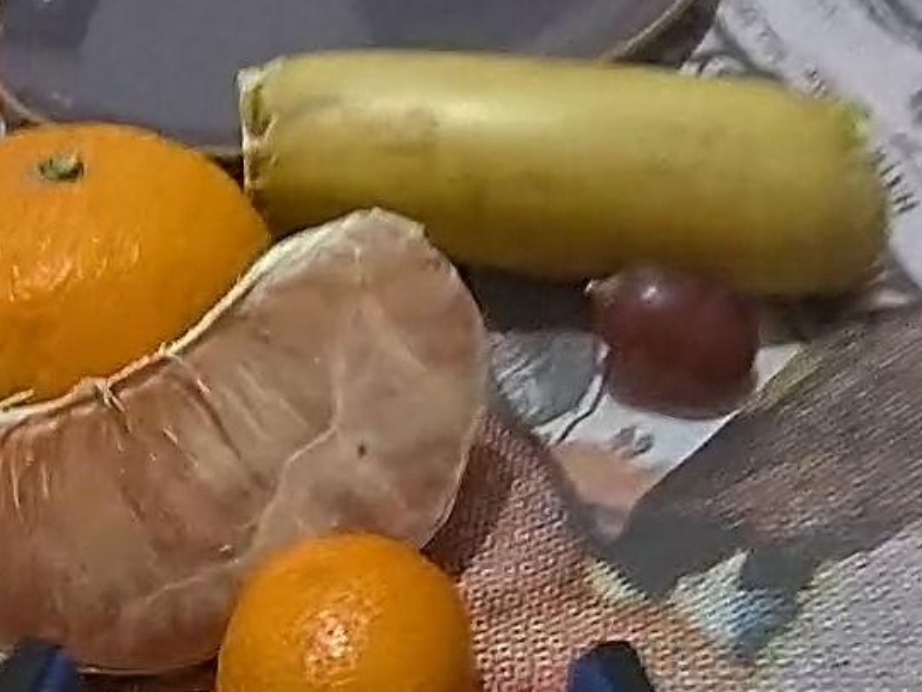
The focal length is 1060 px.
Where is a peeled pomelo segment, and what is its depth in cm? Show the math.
Position in the image: (106, 522)
Opposite edges: (92, 383), (199, 661)
Size in the image = √((199 − 92)² + (661 − 383)²) = 298 px
Real size ≈ 3.8 cm
Depth = focal length × real size ÷ size in the image = 1060 × 3.8 ÷ 298 = 13.5 cm
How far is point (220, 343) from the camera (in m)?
0.128
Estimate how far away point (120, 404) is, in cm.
12.8
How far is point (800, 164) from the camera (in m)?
0.147
